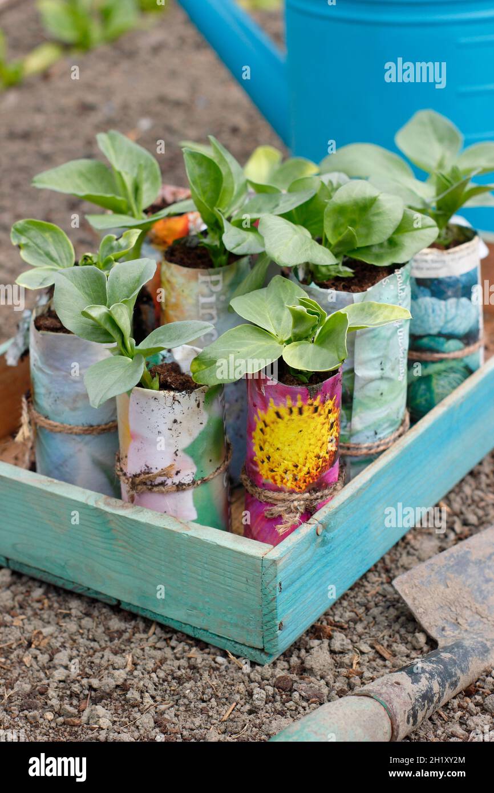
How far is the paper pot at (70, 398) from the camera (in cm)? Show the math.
Opposite edges: (34, 320), (119, 497)
Real span ~ 11.3 cm
Span in the image = sqrt((119 - 34)**2 + (497 - 320)**2) = 196 px
Focal length ~ 2100 px
Depth = focal length * real span / span in the image = 2100 * 11.3 / 196 = 121.1 cm
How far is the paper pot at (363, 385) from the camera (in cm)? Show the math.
Opposite edges: (303, 284), (349, 481)
Real span ~ 11.5 cm
Span in the image = sqrt((349 - 303)**2 + (481 - 284)**2) = 202 px
Depth = focal length * real span / span in the image = 2100 * 11.5 / 202 = 119.6 cm
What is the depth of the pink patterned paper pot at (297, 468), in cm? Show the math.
Opposite edges: (278, 380), (275, 545)
Real span ~ 9.0 cm
Span in the image = sqrt((278 - 275)**2 + (545 - 380)**2) = 165 px
Depth = focal length * real span / span in the image = 2100 * 9.0 / 165 = 114.5 cm
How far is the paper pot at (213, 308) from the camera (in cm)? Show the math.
Opposite edges: (235, 261), (235, 482)
Real span ~ 12.8 cm
Span in the image = 482 - 261 = 221 px
Depth = focal length * real span / span in the image = 2100 * 12.8 / 221 = 121.6 cm
